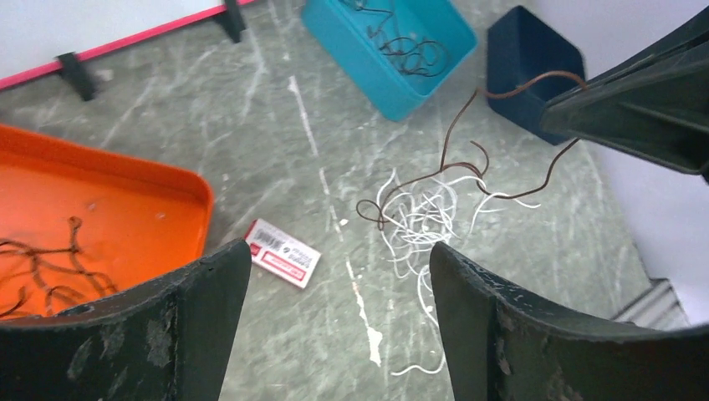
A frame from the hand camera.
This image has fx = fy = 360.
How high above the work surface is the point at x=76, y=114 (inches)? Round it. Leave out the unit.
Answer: 0
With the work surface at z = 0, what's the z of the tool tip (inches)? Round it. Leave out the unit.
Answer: 8
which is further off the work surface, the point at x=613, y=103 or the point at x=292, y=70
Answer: point at x=613, y=103
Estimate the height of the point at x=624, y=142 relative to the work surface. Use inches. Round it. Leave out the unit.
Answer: 10
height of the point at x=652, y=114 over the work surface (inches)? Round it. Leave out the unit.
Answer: 11
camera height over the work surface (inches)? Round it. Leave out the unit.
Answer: 13
